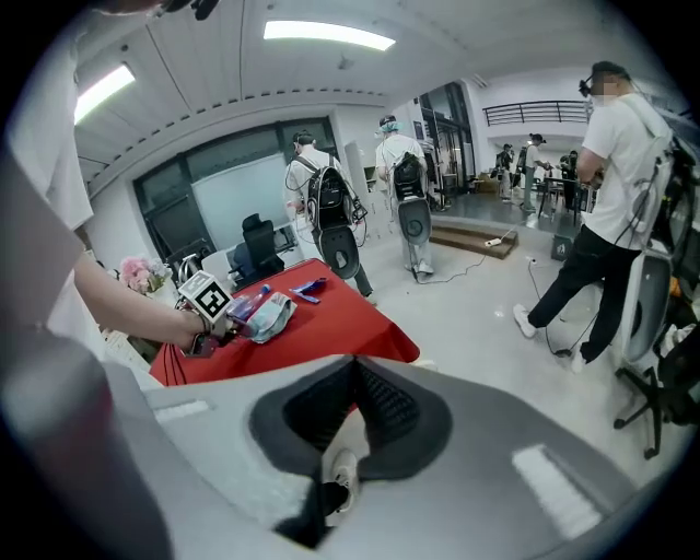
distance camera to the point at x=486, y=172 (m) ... 4.688
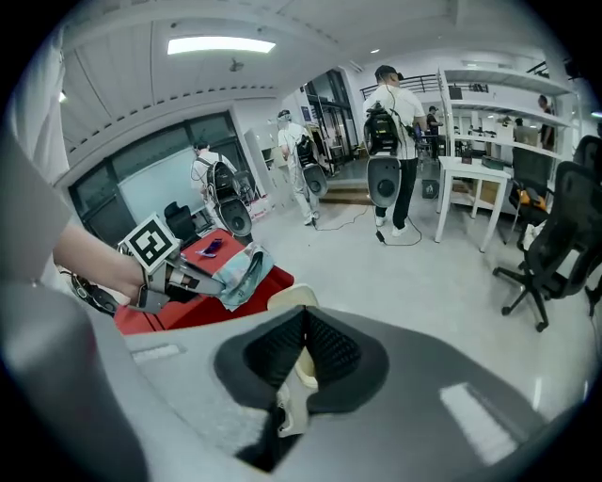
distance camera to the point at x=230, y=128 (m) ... 2.480
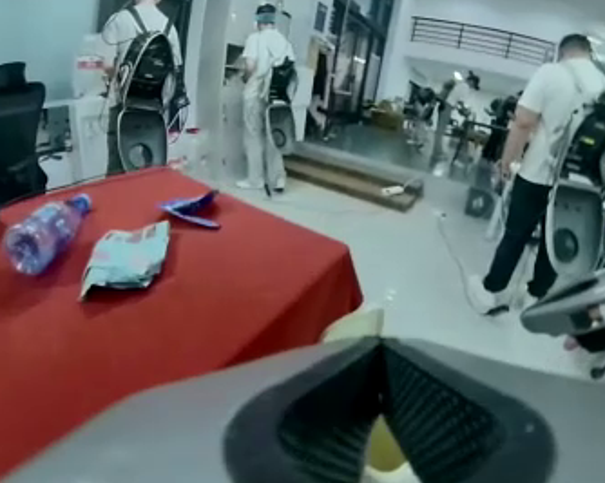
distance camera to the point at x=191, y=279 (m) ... 0.362
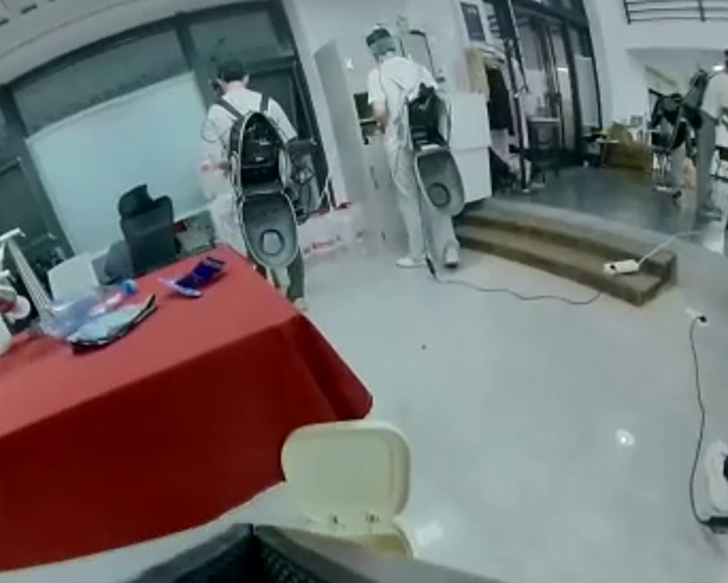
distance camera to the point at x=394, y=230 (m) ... 3.043
